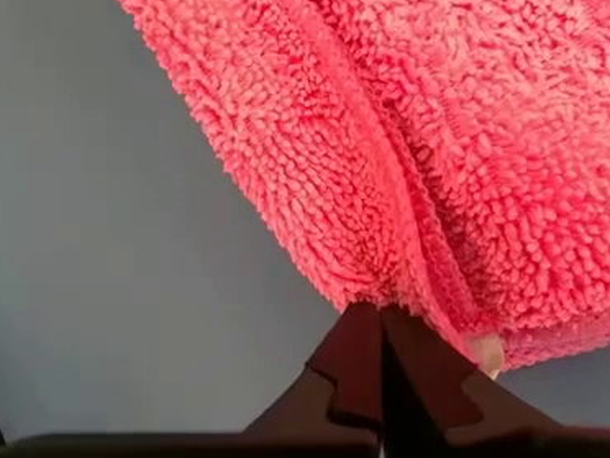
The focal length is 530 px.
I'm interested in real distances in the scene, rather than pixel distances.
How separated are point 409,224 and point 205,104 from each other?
4.6cm

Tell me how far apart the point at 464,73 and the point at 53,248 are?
12.1 centimetres

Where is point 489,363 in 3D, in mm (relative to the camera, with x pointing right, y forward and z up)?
(34, 97, -25)

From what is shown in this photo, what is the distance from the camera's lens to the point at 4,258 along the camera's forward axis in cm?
16.2

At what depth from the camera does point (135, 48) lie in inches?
5.41

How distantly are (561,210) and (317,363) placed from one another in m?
0.050

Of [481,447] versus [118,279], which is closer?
[481,447]

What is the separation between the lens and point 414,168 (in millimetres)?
98

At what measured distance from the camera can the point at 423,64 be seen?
3.79 inches

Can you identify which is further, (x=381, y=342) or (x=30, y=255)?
(x=30, y=255)

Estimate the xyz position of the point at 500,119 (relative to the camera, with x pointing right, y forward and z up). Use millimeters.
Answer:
(35, 93, 19)

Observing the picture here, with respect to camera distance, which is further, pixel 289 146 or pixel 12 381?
pixel 12 381

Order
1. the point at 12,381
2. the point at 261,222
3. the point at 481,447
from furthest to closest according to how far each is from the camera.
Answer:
the point at 12,381, the point at 261,222, the point at 481,447

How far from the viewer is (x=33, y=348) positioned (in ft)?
0.519

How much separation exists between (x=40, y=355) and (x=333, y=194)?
109 mm

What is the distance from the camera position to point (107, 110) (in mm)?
142

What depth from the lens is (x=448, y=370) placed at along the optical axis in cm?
7.2

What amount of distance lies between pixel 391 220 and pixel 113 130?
8.2 cm

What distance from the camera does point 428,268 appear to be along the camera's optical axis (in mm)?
99

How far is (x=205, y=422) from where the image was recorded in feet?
0.433

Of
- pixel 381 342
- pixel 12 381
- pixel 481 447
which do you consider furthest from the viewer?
pixel 12 381

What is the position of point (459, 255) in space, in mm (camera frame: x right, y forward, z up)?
(29, 97, -5)
